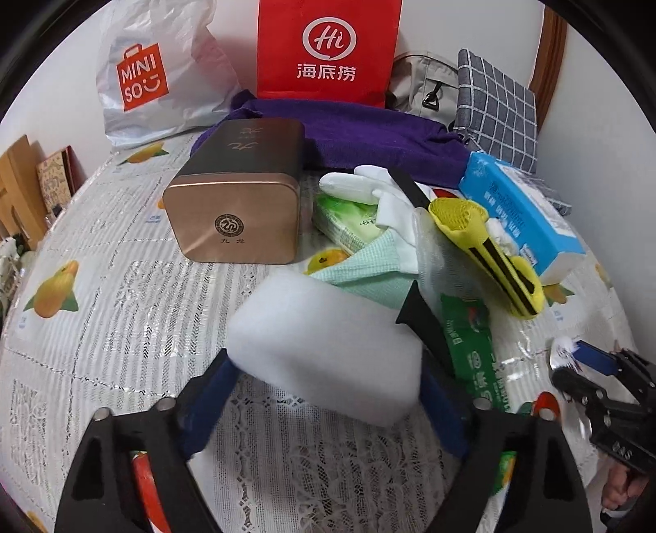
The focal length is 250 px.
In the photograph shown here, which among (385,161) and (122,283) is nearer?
(122,283)

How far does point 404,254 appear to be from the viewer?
0.446 feet

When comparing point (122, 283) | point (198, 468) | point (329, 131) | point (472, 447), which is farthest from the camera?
point (329, 131)

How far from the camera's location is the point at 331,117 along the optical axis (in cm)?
34.7

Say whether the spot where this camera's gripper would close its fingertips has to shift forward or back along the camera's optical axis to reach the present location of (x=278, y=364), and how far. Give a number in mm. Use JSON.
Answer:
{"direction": "back", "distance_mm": 40}

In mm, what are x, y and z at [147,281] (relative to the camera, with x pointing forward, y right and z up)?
(144, -122, 3)

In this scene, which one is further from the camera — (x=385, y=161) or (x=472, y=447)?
(x=385, y=161)

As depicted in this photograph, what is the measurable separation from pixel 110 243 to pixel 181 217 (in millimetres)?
110

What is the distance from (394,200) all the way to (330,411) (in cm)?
12.7

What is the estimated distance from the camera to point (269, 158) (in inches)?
5.18

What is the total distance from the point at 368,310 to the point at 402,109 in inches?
18.12

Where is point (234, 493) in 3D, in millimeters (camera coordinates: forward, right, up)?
(81, -41, -96)

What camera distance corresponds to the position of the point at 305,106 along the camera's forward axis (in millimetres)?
336

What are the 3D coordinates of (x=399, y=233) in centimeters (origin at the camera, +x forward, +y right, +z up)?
(14.0, 4.4, 3.0)

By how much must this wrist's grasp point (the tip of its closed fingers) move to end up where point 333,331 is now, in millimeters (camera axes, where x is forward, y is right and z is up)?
(-33, 4, 17)

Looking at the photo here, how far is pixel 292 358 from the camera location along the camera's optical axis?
0.289 ft

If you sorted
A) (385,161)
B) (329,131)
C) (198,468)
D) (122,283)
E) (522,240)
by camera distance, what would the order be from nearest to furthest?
1. (198,468)
2. (122,283)
3. (522,240)
4. (385,161)
5. (329,131)

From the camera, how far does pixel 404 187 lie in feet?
0.530

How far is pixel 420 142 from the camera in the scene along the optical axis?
33.0cm

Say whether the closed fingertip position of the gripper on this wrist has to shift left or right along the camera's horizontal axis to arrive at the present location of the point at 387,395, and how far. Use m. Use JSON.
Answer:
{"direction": "right", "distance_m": 0.023}

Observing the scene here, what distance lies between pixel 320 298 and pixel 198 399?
65 mm

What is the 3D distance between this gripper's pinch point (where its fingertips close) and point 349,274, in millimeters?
43

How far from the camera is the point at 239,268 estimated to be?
160 millimetres

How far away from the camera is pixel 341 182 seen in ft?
0.507

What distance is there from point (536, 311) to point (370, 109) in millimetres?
395

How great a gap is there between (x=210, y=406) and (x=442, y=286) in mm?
126

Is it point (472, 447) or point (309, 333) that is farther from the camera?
point (309, 333)
